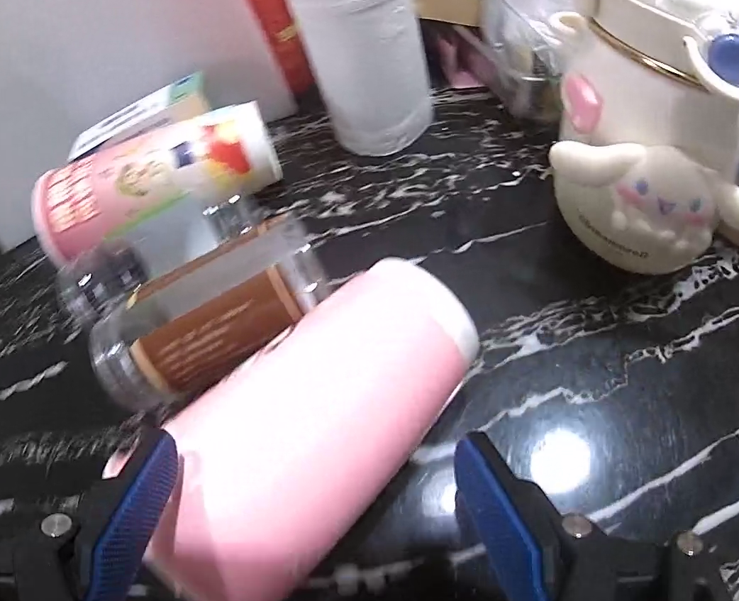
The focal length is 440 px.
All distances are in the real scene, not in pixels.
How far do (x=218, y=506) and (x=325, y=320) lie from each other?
7.5 cm

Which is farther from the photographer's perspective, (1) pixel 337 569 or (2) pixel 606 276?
(2) pixel 606 276

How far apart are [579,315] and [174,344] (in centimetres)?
19.9

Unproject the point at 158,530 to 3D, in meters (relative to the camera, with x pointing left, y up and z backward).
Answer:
(0.061, -0.069, -0.105)

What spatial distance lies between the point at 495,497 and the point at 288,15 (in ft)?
1.14

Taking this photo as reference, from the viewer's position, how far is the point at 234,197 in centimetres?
23.2

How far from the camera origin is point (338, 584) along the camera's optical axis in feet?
0.54

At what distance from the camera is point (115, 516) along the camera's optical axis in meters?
0.07

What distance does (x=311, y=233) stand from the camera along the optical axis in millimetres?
269

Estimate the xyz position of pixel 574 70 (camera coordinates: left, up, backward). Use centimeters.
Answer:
(-8.9, 9.6, -15.0)

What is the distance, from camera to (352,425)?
0.446 feet

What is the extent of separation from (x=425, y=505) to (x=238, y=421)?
9.6 centimetres

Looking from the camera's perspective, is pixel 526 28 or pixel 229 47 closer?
pixel 526 28

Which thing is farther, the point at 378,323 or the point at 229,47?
the point at 229,47

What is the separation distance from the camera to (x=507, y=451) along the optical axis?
18.2 centimetres

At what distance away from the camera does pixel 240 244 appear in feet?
0.64

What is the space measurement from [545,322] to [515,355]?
0.080 ft

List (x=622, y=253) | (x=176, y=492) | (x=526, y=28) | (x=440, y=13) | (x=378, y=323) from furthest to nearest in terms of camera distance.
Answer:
(x=440, y=13), (x=526, y=28), (x=622, y=253), (x=378, y=323), (x=176, y=492)

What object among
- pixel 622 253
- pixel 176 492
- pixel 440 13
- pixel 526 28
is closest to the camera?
pixel 176 492

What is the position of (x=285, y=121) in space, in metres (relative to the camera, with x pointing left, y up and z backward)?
(0.067, 0.151, -0.340)

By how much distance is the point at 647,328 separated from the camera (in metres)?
0.20

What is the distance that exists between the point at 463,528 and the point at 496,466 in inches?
3.52

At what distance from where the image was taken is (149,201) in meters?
0.24
